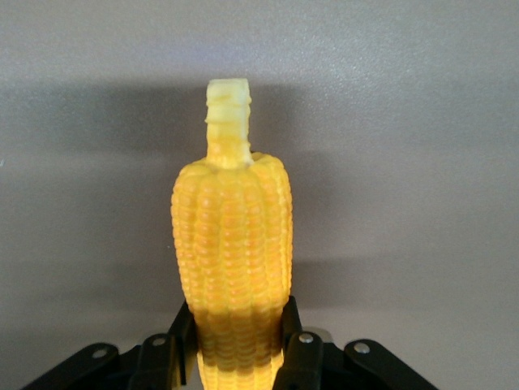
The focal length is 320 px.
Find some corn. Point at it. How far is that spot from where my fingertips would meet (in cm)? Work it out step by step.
Where the fingertips would meet: at (240, 310), depth ≈ 16.4 cm
Corn: at (231, 199), depth ≈ 11.7 cm
Ahead = object depth - fingertip depth = 11.7 - 16.4 = -4.7 cm
Right of the fingertips ≈ 0.0 cm
Down from the fingertips ≈ -5.9 cm
Straight-line distance = √(ahead² + right² + down²) = √((-4.7)² + 0.0² + (-5.9)²) = 7.5 cm
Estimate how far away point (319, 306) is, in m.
0.175
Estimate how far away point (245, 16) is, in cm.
13.2
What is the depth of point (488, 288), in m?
0.172
